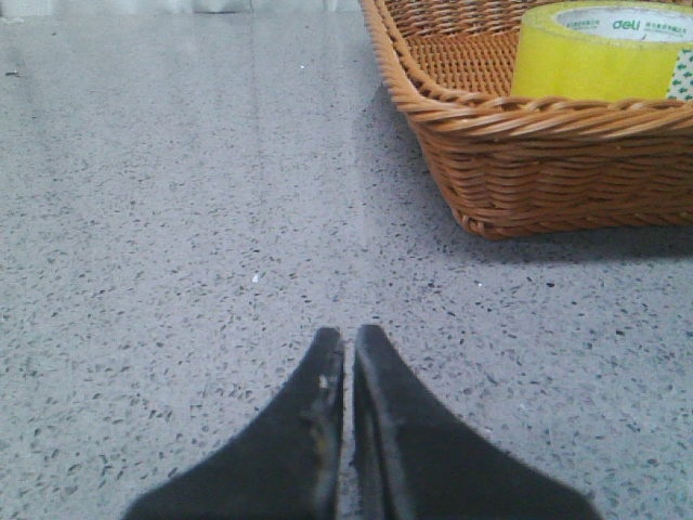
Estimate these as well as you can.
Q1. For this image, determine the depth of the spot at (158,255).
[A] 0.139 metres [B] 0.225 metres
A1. [B]

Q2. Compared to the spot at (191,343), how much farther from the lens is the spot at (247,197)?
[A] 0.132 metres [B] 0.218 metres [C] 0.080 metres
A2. [C]

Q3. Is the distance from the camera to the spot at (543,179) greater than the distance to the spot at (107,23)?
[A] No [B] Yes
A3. [A]

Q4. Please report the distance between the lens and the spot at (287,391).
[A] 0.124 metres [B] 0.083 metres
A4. [B]

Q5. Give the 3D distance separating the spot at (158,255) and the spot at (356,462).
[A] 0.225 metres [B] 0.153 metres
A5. [B]

